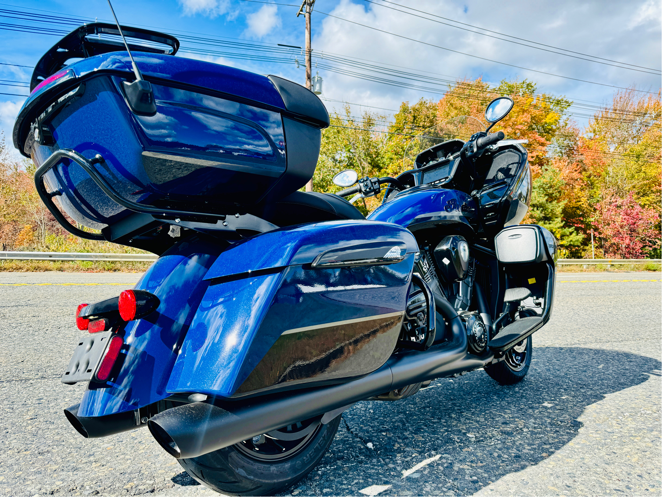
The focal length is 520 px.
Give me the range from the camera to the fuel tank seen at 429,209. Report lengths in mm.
2024 millimeters
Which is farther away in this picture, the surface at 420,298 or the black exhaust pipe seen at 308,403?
The surface at 420,298
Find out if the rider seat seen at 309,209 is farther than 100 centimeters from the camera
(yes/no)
Yes
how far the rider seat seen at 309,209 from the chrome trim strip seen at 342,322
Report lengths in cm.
41.8 centimeters
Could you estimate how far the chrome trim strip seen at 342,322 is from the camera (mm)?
1287 millimeters
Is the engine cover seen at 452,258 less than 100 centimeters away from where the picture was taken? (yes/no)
No
